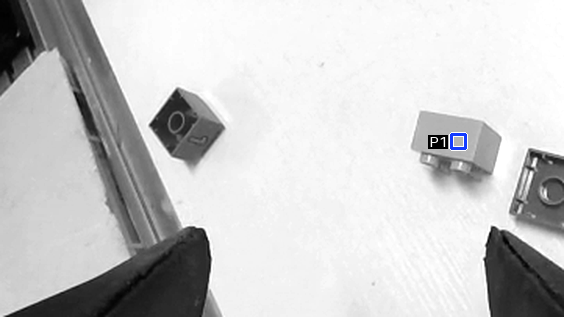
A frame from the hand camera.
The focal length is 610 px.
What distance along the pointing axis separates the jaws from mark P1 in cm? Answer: ~10.5cm
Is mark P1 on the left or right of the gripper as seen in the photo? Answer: right
